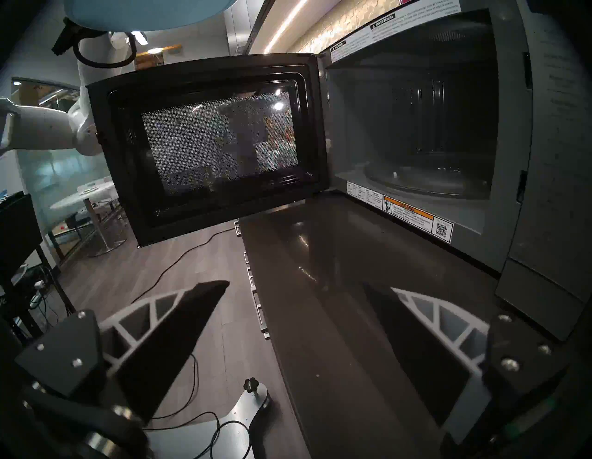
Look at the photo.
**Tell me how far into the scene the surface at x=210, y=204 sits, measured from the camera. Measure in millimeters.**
It's about 433 mm away.

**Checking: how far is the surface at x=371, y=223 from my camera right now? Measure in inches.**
Its depth is about 14.8 in.

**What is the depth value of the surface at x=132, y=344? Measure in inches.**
Looks like 2.4 in.

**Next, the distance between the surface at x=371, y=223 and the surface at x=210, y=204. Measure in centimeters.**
Estimated: 30.3 cm.

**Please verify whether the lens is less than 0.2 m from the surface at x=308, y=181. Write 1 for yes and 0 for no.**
0

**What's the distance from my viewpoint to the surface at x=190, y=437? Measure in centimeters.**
Looks like 67.0 cm.

